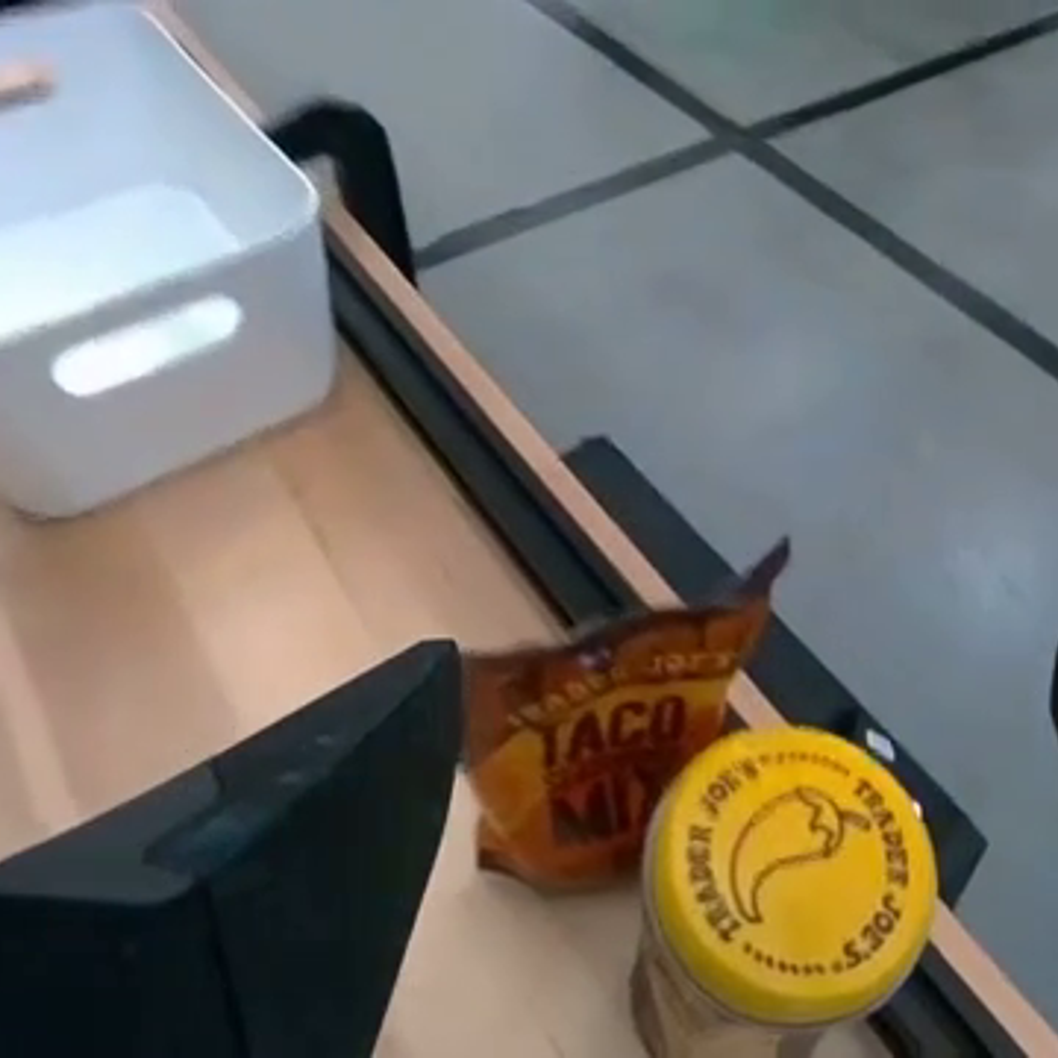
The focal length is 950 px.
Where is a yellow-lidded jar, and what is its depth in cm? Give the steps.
Pixel: (789, 862)
Opposite edges: (648, 893), (936, 893)
Size in pixels = 936 - 648 = 288 px
Physical size: about 4.8 cm
Depth = focal length * physical size / size in pixels = 950 * 4.8 / 288 = 15.8 cm
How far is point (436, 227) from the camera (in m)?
1.87
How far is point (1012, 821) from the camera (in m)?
1.16
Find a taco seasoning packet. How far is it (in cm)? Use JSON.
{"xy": [598, 733], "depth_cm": 20.4}
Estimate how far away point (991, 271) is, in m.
1.86
